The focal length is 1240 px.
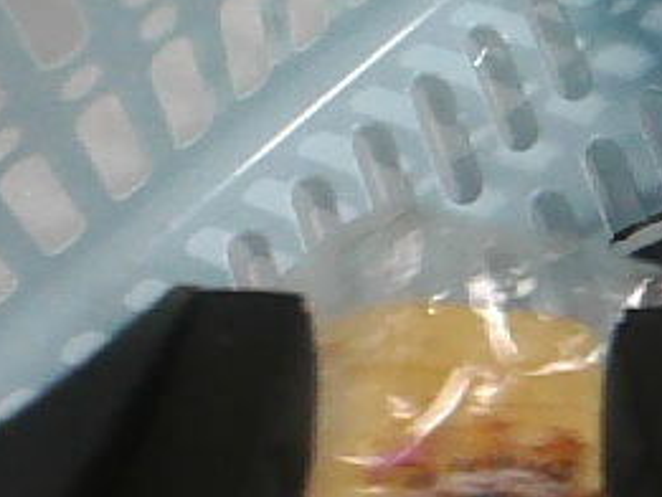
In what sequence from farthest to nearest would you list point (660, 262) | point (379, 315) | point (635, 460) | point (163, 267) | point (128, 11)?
point (163, 267) > point (660, 262) > point (128, 11) > point (379, 315) > point (635, 460)

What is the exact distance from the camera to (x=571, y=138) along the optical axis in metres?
0.339

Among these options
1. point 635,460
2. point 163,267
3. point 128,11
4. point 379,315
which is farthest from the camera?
point 163,267

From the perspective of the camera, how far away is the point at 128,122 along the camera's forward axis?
0.924ft

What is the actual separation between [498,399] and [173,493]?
0.115 m

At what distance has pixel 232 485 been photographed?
92 millimetres

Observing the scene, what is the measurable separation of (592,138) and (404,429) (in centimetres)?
16.3

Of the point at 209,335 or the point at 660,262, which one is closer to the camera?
the point at 209,335

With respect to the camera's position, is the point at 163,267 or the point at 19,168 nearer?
the point at 19,168

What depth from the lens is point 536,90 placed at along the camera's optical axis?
0.343 metres

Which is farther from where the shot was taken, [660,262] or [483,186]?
[483,186]

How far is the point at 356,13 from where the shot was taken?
12.89 inches

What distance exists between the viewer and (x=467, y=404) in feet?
0.658

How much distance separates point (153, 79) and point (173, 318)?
0.168 m

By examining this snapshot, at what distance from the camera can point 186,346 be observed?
11.0 centimetres

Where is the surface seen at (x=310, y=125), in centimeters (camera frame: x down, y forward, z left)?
(-3.3, 33.8, 0.6)

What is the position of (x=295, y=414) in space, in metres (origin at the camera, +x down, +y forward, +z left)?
(0.014, 0.110, 0.003)

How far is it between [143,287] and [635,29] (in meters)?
0.154

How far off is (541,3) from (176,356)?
265mm

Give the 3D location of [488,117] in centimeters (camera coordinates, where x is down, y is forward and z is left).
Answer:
(-3.6, 34.1, -4.3)

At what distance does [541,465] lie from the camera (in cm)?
19.7

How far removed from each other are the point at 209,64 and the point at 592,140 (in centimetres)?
11.3

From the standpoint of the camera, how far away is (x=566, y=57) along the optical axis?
0.345 metres
